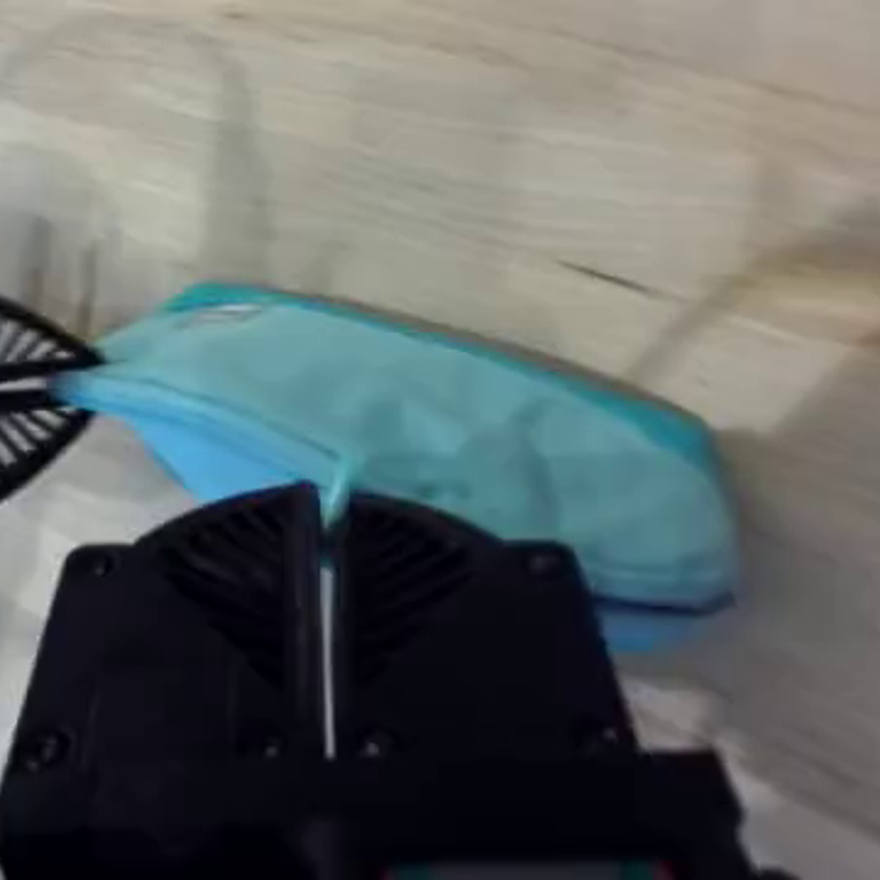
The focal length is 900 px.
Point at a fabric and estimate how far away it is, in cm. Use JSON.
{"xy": [277, 389], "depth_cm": 25.5}
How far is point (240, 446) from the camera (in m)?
0.240
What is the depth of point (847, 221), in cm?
25.8
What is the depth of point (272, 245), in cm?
35.0
